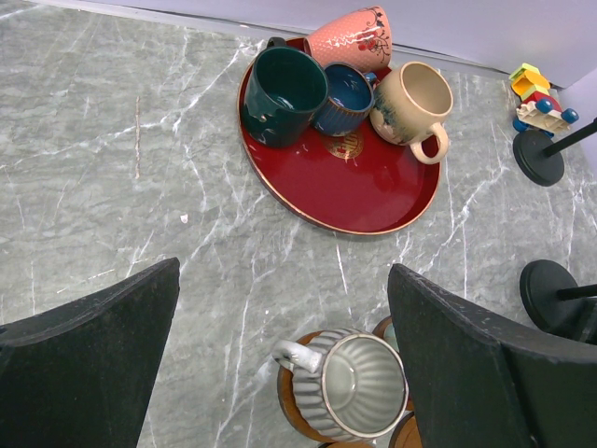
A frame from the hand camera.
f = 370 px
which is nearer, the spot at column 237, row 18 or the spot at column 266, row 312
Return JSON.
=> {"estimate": "spot at column 266, row 312"}
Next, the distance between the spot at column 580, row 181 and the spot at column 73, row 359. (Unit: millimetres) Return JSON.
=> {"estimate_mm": 855}
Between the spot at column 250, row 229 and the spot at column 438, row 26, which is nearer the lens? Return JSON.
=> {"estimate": "spot at column 250, row 229"}
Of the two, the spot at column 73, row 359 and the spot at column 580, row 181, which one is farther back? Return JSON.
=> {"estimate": "spot at column 580, row 181"}
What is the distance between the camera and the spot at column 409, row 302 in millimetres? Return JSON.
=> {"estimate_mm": 119}
